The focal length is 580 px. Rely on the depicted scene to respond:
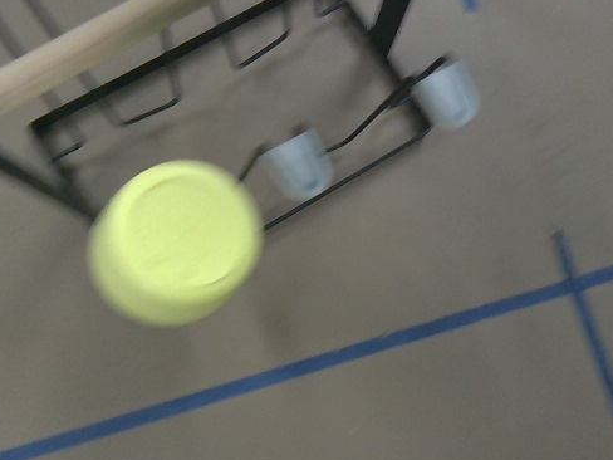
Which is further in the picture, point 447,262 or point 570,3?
point 570,3

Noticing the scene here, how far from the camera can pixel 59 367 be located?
0.366 metres

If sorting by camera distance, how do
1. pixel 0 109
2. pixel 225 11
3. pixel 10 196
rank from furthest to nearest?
pixel 225 11 → pixel 10 196 → pixel 0 109

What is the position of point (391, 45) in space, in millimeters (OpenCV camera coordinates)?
(55, -119, 386)

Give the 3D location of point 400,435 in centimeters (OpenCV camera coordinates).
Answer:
(6.1, 13.4, 37.6)

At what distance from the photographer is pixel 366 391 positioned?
0.379 m

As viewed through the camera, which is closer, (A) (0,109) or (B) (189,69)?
(A) (0,109)

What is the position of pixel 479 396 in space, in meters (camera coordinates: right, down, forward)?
(0.115, 0.110, 0.384)

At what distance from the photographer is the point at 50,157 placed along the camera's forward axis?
14.94 inches

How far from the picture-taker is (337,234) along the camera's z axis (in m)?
0.393

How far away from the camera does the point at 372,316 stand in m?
0.386

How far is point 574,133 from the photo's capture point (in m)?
0.416

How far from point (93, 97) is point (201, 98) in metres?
0.071

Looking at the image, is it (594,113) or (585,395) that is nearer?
(585,395)

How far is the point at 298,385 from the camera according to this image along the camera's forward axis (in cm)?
37.6

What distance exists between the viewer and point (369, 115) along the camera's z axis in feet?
1.318

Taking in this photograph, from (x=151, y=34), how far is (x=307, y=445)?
265 millimetres

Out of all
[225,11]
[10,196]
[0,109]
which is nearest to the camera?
[0,109]

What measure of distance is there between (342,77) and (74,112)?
0.180 meters

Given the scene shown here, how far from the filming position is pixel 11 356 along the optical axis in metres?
0.365

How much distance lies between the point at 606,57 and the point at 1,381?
0.467m

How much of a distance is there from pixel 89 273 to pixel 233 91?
15.3cm

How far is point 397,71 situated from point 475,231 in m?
0.123
